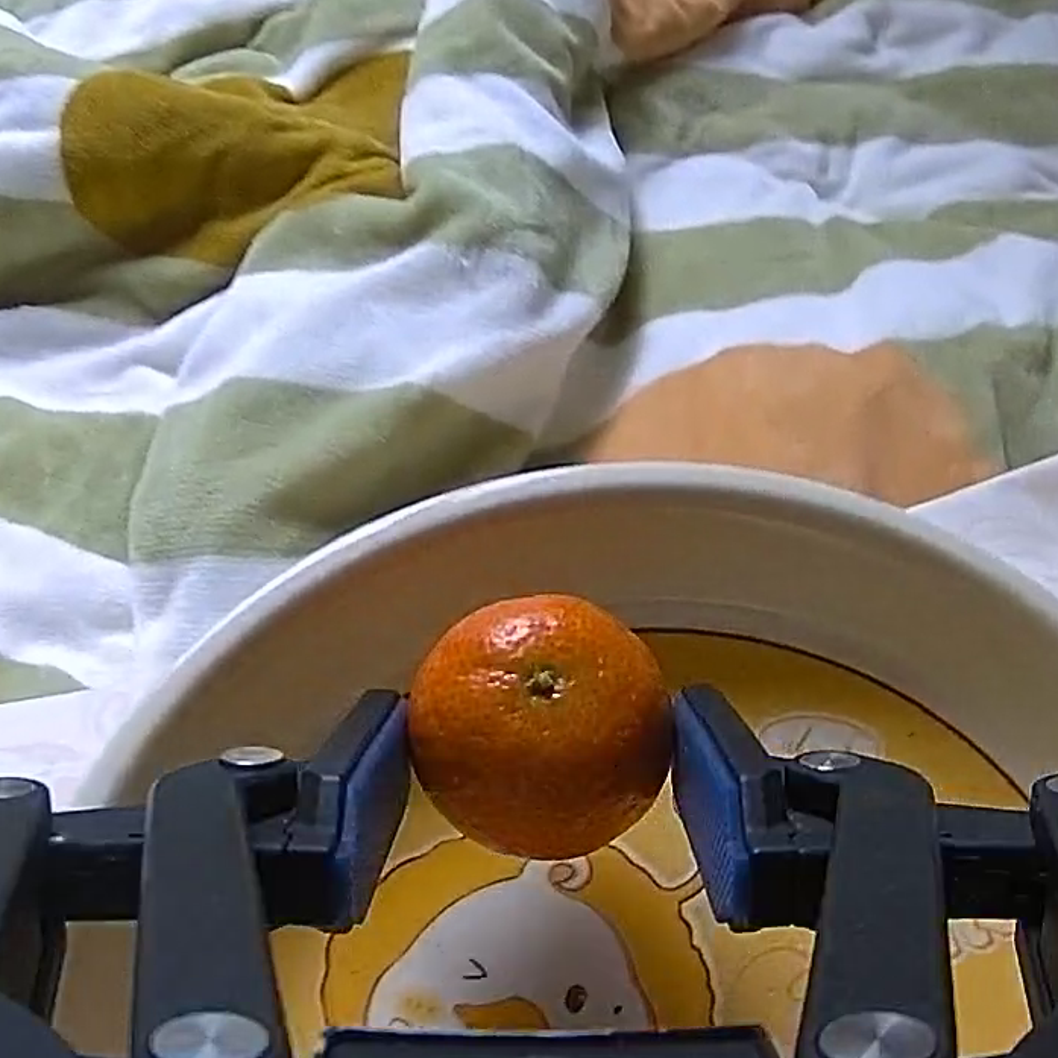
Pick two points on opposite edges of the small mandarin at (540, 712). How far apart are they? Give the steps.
Real size ~ 3.3 cm
Edge pixels: (540, 595), (540, 859)
Size in the image = 859 - 595 = 264 px
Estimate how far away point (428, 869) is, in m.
0.174
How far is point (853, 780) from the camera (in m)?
0.102
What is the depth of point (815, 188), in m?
0.599
